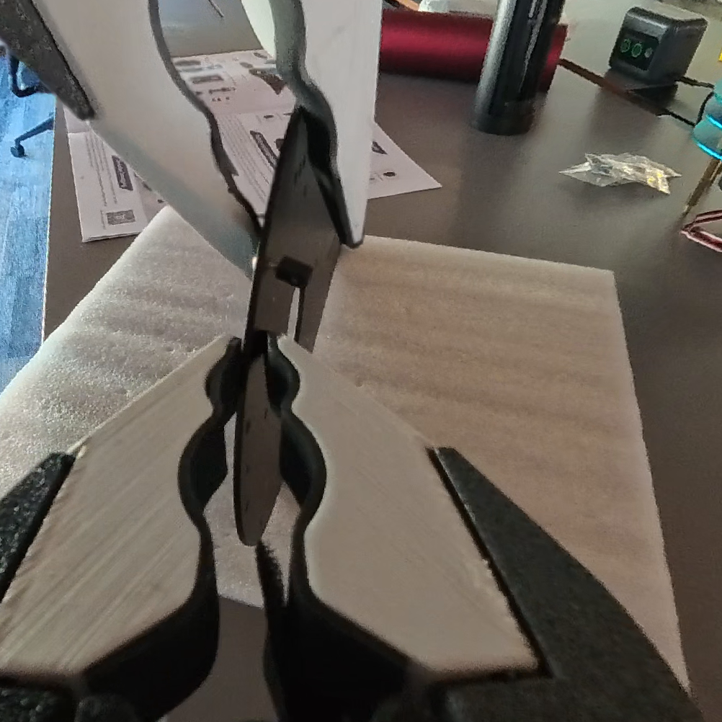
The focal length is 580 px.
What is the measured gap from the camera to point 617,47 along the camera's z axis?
29.45 inches

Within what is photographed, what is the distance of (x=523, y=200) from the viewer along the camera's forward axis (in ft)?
1.604

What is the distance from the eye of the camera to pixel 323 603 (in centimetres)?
6.9

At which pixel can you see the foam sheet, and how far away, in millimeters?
(467, 379), 320 millimeters

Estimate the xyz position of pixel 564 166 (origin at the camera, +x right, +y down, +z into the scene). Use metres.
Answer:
(0.161, -0.162, 0.544)

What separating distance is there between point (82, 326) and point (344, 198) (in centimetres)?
22.5

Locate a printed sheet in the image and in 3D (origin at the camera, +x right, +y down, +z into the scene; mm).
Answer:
[109, 184], at (-212, -145, 457)

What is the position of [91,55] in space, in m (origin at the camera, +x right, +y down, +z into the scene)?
(-0.057, -0.063, 0.115)

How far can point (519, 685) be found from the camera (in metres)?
0.064

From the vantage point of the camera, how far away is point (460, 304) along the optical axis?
0.370 meters

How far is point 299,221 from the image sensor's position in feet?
0.503

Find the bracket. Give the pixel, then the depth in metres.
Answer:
(261,455), 0.164 metres

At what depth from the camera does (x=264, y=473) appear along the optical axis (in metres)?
0.169

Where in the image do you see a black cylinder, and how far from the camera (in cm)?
(535, 6), 52.7 cm

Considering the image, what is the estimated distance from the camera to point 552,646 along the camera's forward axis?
0.069 meters
